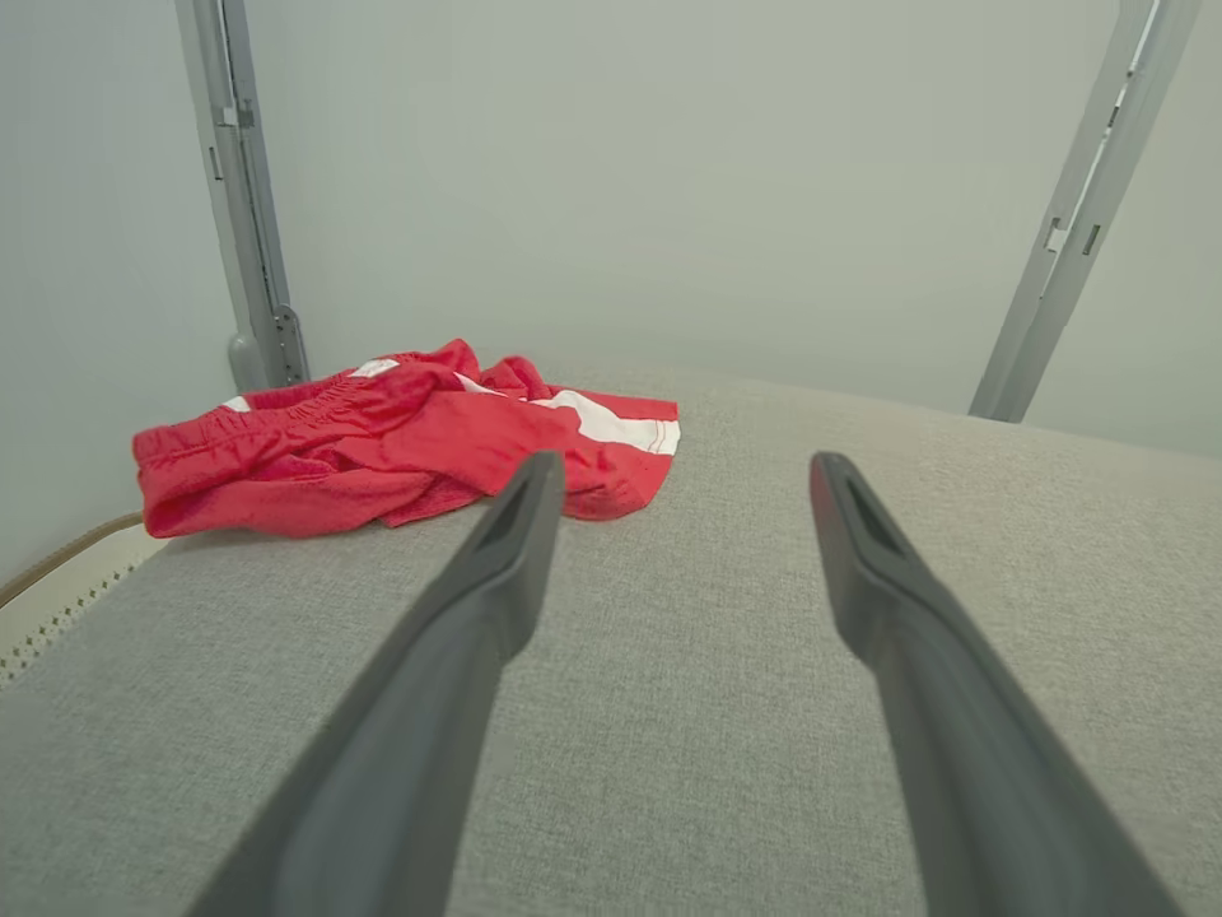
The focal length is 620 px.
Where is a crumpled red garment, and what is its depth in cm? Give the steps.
Location: (388, 441)
Edges: (133, 452), (679, 423)
Span in pixels = √((679 − 133)² + (452 − 423)²) = 547 px
Actual span ≈ 30.5 cm
Distance from the camera = focal length × actual span ÷ span in pixels = 620 × 30.5 ÷ 547 = 34.6 cm
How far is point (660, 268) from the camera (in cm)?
78.7
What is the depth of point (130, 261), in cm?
58.7
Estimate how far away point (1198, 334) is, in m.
0.731
